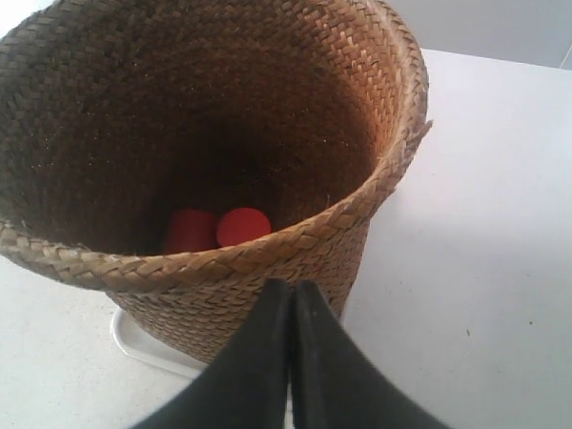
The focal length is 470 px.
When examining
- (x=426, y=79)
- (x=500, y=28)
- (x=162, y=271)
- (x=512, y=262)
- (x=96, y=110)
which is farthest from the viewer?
(x=500, y=28)

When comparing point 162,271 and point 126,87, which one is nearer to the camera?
point 162,271

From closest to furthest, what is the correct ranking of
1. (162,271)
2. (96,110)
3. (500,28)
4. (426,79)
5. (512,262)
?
(162,271) < (426,79) < (96,110) < (512,262) < (500,28)

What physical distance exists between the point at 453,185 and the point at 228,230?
0.853 feet

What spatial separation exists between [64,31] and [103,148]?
0.291 feet

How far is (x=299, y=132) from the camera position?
42.2 centimetres

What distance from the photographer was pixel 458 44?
1.088 m

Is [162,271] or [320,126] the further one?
[320,126]

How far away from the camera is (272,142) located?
0.447m

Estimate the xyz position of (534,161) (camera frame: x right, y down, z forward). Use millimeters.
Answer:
(279, -60, 527)

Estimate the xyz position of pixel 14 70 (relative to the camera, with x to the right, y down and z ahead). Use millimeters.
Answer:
(-166, -89, 289)

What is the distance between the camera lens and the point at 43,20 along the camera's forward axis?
302 millimetres

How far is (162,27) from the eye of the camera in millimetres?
350

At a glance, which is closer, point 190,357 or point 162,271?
point 162,271

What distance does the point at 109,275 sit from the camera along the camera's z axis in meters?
0.187

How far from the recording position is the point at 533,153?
0.534m

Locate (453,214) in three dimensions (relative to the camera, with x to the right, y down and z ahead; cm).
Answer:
(17.5, -0.1, 49.0)

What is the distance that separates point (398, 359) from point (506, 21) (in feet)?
3.038

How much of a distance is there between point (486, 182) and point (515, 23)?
0.713 metres

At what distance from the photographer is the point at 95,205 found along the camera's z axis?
1.190 ft

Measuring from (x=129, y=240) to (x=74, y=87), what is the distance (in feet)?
0.444

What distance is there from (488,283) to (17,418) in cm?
41.8

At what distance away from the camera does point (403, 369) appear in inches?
15.79
